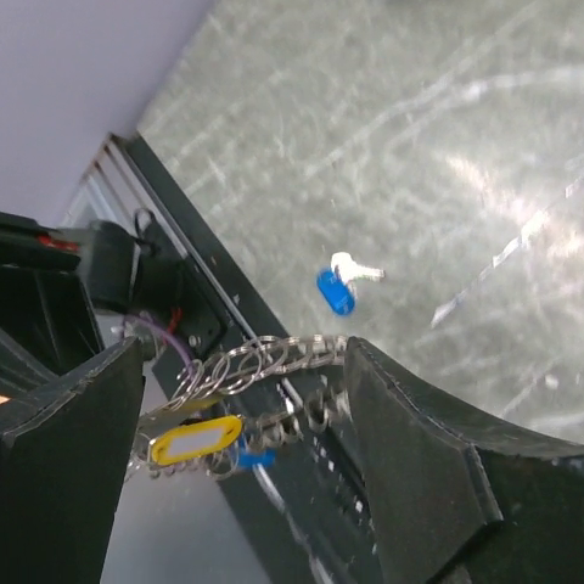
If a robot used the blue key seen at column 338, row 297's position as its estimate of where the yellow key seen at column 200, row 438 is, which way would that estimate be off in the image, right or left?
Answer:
right
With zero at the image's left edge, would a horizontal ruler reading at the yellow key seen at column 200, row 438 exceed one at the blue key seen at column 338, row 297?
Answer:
no
